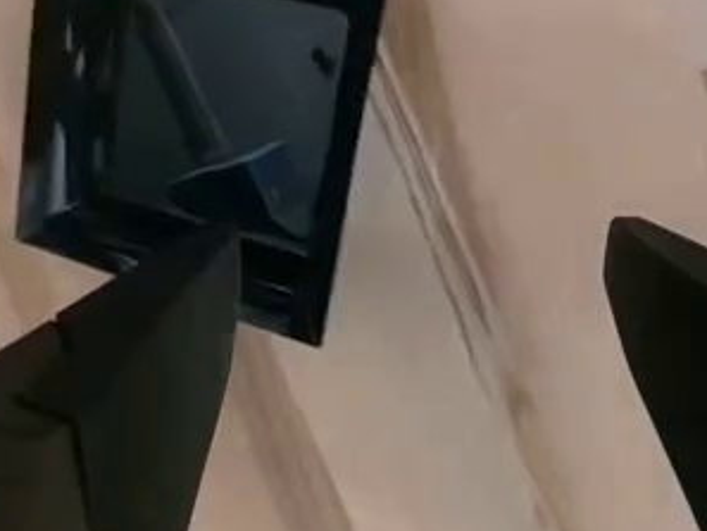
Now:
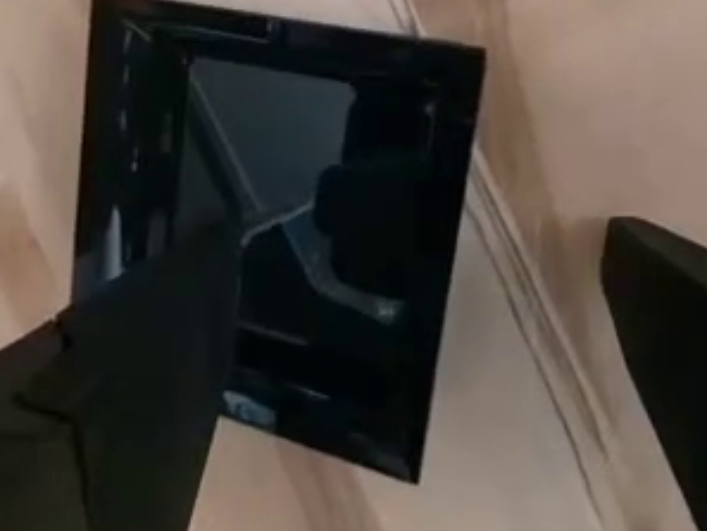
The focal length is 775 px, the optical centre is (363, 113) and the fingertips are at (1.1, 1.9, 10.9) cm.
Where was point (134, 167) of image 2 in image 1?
[79, 74]
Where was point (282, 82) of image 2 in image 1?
out of view
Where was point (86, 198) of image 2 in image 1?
[34, 105]
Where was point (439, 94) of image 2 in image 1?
[351, 6]
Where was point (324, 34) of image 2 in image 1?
out of view
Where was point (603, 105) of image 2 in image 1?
[497, 21]
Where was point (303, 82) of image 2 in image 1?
out of view
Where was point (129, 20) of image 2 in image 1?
out of view
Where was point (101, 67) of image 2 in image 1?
out of view
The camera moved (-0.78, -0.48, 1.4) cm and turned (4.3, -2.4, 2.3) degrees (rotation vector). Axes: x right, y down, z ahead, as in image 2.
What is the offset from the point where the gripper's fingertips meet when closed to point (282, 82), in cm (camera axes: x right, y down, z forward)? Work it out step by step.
In image 1: out of view, so can't triangulate
Depth by eye ≈ 11.7 cm
Right of the camera = (x − centre x) × depth / focal length = (282 − 363) × 11.7 / 775 = -1.2 cm
Down from the camera = (y − centre y) × depth / focal length = (82 − 113) × 11.7 / 775 = -0.5 cm
From the fingertips = (right, down, depth) − fingertips = (-1.2, -0.5, 11.7) − (1.1, 1.9, 10.9) = (-2.3, -2.4, 0.8) cm
Would the fingertips close on that exact spot? no
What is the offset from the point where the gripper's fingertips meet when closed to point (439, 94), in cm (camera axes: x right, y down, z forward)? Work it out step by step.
In image 1: (351, 6)
Lens distortion: small
Corrected for the turn = (351, 6) rotated by (-4.3, 2.4, -2.3) degrees = (380, 65)
Disparity in x = 380 − 439 = -59 px
Pixels from centre = 380 − 363 = 17 px
Depth = (focal length × move right − pixels from centre × move ahead) / disparity = (775 × (-0.78) − 17 × 1.4) / (-59) = (-604.5 − 23.8) / (-59) = -628.3 / (-59) = 10.6 cm
Right of the camera = (x − centre x) × depth / focal length = (439 − 363) × 10.6 / 775 = 1.0 cm
Down from the camera = (y − centre y) × depth / focal length = (94 − 113) × 10.6 / 775 = -0.3 cm
From the fingertips = (right, down, depth) − fingertips = (1.0, -0.3, 10.6) − (1.1, 1.9, 10.9) = (-0.1, -2.2, -0.3) cm
Would the fingertips close on that exact spot? no
